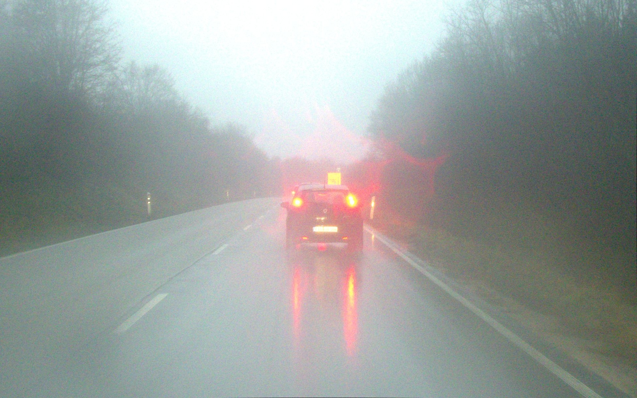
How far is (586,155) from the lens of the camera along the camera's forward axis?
28661mm

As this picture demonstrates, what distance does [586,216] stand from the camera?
28.1m

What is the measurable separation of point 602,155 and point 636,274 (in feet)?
11.7

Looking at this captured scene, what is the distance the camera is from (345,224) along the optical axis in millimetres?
23472

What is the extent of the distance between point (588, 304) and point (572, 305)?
0.19 m

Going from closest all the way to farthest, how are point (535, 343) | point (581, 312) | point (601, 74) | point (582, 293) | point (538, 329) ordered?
point (535, 343) < point (538, 329) < point (581, 312) < point (582, 293) < point (601, 74)

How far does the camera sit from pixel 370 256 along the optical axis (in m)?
23.5

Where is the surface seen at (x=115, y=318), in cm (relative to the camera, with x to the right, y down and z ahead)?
(-220, 134, 1241)

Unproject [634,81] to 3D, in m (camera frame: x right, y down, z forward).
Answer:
(7.46, -2.64, 26.62)

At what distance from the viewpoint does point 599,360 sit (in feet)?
33.3

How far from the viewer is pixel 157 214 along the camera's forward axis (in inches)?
1839

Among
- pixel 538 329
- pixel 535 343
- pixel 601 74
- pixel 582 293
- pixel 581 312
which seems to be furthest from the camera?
pixel 601 74

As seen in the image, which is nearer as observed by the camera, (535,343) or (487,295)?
(535,343)

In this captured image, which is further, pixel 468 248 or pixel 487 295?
pixel 468 248

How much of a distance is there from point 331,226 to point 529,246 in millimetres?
11105

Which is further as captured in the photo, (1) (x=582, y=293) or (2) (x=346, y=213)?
(2) (x=346, y=213)

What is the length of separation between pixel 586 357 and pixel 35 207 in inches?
1158

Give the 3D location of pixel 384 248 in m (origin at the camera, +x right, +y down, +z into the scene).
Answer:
(1.40, 1.10, 23.46)

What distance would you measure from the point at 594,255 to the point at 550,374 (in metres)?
17.9

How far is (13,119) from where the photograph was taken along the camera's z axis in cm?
4084

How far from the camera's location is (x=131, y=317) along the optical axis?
12.5 m

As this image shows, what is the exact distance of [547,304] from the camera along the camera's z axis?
561 inches

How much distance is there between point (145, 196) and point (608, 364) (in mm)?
38229
